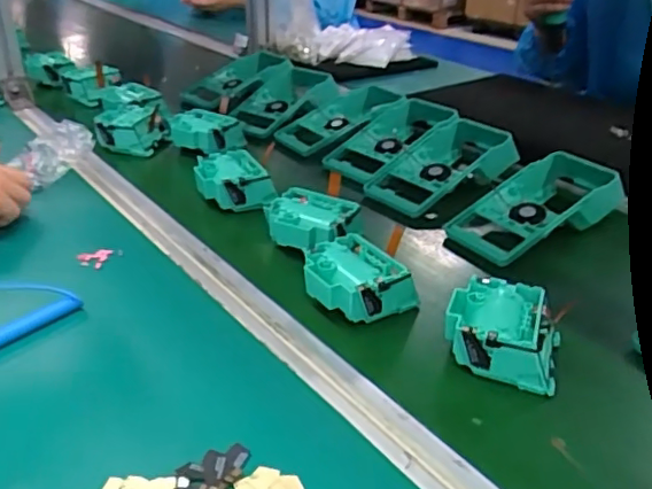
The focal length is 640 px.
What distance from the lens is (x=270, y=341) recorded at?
18.90 inches

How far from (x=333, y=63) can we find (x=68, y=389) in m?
0.940

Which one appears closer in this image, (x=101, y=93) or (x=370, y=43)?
(x=101, y=93)

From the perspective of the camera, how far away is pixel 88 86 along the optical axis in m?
0.991

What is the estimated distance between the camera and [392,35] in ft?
4.184

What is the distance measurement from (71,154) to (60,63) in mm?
421

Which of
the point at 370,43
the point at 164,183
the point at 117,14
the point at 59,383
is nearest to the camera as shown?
the point at 59,383

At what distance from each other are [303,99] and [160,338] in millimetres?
545

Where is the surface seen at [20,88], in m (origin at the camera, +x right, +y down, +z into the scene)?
(-0.462, -0.235, 0.969)

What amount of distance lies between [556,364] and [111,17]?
1681mm

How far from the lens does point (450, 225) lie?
65.0cm

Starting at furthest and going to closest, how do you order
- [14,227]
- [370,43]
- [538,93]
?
1. [370,43]
2. [538,93]
3. [14,227]

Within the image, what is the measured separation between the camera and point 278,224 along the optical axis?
59.5 cm

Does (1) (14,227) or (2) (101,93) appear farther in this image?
(2) (101,93)

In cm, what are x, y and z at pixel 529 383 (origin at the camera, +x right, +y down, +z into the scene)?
(13.9, 9.5, 43.9)

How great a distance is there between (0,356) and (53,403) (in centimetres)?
6.0

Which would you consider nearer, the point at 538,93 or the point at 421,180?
the point at 421,180

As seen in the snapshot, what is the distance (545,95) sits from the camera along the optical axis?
103.3cm

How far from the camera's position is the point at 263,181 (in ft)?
2.204

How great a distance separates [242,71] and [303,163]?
0.373 m

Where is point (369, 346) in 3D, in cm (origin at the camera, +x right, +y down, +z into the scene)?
(3.4, 8.0, 50.3)

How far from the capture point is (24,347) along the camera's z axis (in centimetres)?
47.2

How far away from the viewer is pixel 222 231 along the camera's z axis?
665 millimetres
